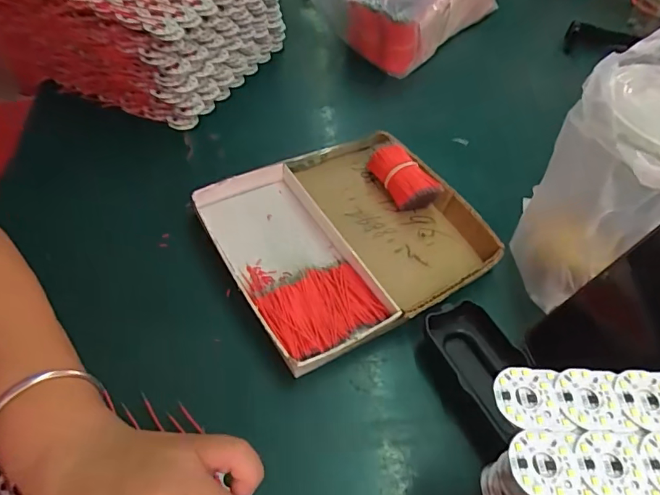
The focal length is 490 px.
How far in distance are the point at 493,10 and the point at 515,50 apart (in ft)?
0.254

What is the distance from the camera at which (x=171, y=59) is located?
1.616ft

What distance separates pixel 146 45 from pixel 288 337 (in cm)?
32.9

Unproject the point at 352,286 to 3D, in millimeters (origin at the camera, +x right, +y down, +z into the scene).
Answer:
(19, 32, 399)

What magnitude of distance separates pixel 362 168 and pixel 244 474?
317 millimetres

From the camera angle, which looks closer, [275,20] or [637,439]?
[637,439]

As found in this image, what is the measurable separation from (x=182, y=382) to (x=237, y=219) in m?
0.154

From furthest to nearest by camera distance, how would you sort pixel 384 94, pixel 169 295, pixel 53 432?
pixel 384 94
pixel 169 295
pixel 53 432

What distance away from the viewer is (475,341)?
0.384m

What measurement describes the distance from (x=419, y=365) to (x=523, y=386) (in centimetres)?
13.8

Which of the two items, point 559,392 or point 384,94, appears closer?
point 559,392

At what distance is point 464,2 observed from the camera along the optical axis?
25.65 inches

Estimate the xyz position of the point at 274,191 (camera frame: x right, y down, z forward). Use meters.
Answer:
(-0.053, -0.054, 0.464)

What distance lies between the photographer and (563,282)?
1.244 feet

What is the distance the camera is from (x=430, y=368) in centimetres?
37.4

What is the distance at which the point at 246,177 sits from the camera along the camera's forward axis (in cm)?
45.1

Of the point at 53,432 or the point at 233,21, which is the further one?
the point at 233,21

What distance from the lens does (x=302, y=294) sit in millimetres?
385

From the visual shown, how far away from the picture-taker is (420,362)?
14.81 inches

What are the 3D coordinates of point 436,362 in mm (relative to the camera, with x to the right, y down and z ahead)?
(82, 89, 376)

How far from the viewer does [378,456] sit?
32.2cm

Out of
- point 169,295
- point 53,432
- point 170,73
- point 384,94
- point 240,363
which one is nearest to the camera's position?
point 53,432

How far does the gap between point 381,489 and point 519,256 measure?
0.211 metres
